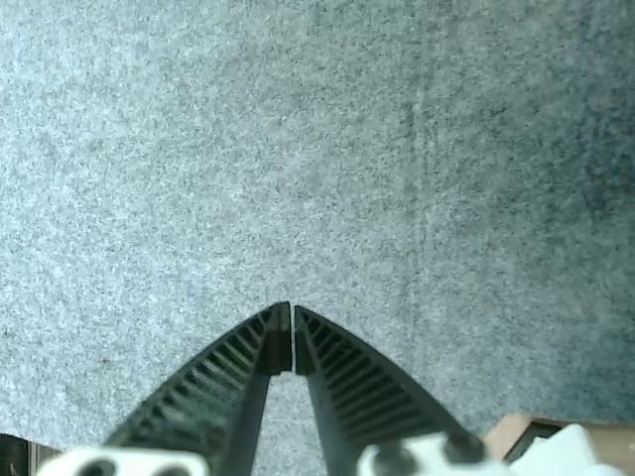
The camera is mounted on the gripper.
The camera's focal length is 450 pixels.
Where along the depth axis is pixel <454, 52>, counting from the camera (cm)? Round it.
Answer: 23 cm
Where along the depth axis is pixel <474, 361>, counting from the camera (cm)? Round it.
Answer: 23 cm
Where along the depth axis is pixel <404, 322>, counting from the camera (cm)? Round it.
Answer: 25 cm
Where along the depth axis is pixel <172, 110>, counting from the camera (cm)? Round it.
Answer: 30 cm
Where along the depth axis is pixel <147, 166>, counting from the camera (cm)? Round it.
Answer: 31 cm
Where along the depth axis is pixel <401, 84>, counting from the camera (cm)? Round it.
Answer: 24 cm
